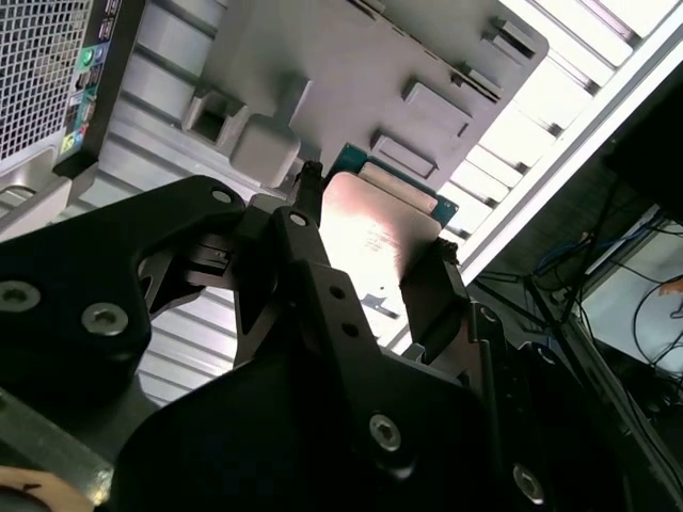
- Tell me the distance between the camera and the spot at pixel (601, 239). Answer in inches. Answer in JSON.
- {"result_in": 51}
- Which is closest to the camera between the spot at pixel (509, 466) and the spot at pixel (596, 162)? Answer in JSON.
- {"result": "spot at pixel (509, 466)"}
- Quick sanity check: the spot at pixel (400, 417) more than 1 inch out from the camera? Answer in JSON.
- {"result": true}
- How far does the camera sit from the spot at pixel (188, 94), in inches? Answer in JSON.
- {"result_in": 13}
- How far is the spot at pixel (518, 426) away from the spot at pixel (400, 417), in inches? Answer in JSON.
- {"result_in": 1}
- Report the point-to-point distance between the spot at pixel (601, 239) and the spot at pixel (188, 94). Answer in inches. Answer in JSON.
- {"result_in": 52}
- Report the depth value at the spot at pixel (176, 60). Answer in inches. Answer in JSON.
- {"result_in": 13}
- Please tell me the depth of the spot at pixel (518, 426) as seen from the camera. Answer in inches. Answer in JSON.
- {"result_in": 3}
